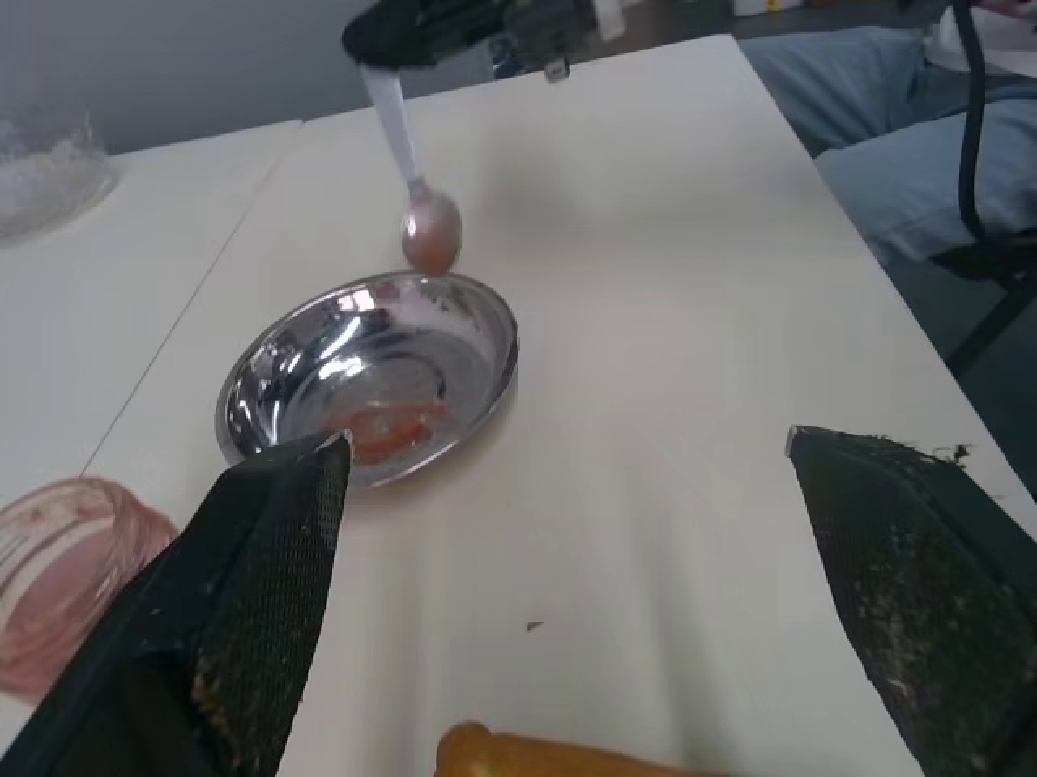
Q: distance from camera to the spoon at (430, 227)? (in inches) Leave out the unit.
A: 11.6
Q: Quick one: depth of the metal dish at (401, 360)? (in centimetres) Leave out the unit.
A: 31.6
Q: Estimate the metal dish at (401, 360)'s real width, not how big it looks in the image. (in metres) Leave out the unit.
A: 0.140
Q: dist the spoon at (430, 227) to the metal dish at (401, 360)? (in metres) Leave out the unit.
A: 0.066
